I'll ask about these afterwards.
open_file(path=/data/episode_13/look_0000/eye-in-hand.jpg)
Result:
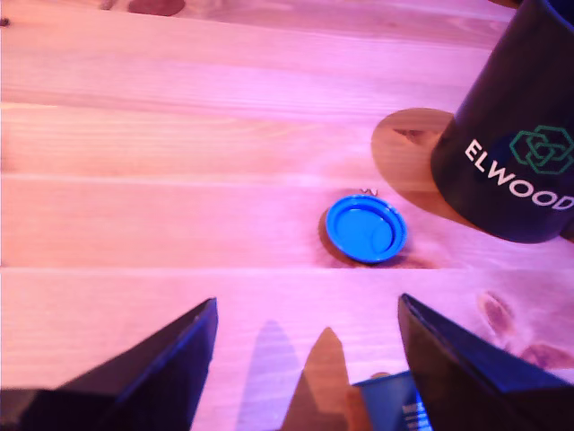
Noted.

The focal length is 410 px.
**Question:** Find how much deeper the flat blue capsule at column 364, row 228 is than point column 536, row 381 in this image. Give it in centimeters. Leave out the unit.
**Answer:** 11.3

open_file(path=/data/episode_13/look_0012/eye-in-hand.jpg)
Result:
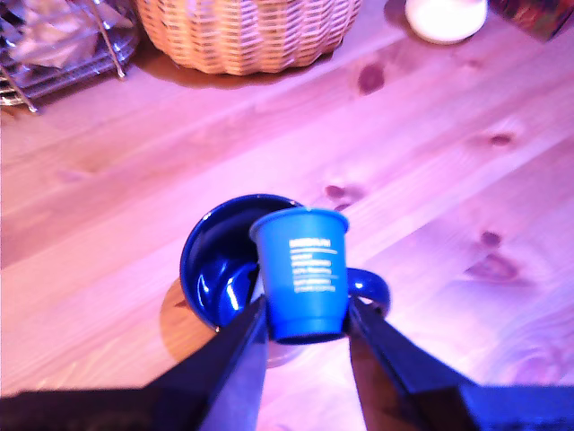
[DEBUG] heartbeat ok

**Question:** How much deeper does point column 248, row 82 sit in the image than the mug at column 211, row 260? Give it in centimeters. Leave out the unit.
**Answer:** 13.7

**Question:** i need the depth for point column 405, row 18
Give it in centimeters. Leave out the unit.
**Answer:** 44.7

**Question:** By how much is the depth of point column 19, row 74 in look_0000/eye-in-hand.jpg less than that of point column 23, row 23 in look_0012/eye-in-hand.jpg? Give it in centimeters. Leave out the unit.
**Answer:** 10.1

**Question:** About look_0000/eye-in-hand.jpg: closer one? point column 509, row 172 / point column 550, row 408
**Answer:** point column 550, row 408

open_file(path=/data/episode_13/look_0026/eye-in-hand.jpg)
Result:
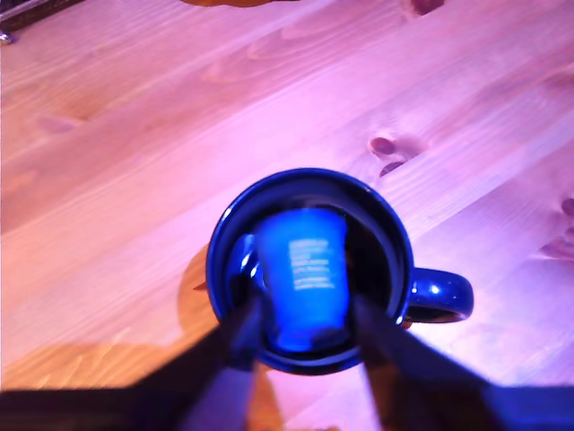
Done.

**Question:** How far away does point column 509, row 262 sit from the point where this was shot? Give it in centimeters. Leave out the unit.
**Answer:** 25.4

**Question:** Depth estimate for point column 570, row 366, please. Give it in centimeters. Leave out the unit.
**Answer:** 23.6

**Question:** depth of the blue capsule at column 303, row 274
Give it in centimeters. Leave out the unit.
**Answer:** 12.0

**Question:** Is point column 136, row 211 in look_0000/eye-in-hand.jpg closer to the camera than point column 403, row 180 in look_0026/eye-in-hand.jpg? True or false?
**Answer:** true

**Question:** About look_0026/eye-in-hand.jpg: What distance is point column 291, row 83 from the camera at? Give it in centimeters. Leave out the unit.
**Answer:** 29.1

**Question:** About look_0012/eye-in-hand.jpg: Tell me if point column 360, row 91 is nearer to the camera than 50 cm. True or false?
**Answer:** true

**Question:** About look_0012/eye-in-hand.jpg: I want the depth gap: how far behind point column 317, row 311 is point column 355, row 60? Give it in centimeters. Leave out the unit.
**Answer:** 29.8

